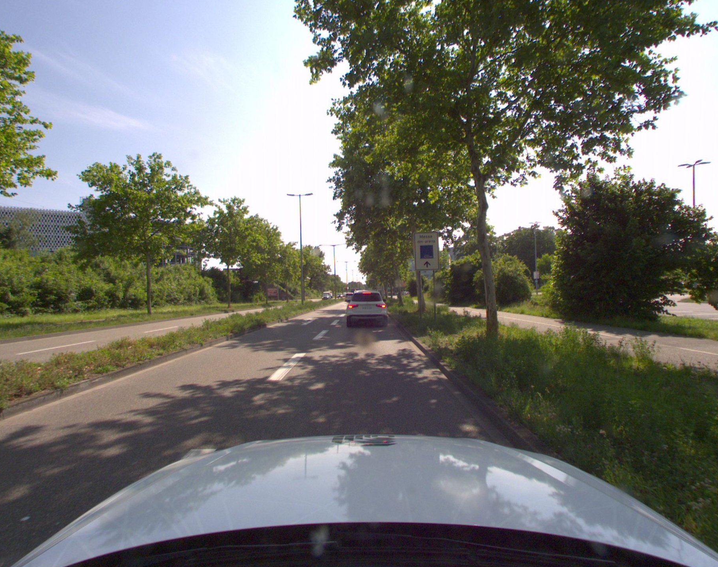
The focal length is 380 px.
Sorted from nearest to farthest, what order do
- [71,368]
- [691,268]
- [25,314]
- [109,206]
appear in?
[71,368] < [691,268] < [109,206] < [25,314]

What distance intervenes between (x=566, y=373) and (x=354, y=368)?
12.1ft

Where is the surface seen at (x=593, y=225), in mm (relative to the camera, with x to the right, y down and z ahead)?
(9834, -2405, 16139)

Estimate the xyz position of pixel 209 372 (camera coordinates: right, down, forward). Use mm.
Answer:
(-2947, 1731, 7533)

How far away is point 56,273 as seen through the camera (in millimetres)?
32233

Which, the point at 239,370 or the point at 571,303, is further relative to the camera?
the point at 571,303

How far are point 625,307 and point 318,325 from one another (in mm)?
13791

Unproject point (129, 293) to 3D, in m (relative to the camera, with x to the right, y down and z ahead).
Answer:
(-24.27, 1.03, 40.52)

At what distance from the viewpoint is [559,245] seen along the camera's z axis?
18296 mm

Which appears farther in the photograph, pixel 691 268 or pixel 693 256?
pixel 691 268

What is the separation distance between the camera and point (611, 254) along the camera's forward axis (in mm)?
16322

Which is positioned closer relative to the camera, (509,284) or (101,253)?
(101,253)

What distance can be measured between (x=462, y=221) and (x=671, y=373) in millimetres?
16479

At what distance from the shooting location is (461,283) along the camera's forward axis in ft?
132

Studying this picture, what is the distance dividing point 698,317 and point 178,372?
2770 centimetres

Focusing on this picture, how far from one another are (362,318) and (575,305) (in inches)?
373

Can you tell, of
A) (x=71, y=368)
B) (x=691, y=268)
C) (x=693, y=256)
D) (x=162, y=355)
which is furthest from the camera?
(x=691, y=268)

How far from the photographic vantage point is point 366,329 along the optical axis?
1589cm

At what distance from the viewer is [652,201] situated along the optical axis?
1630 centimetres

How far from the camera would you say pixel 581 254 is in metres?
16.4

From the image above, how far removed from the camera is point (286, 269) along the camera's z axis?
6694 cm

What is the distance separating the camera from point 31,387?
17.9 ft

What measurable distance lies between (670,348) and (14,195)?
21.9m
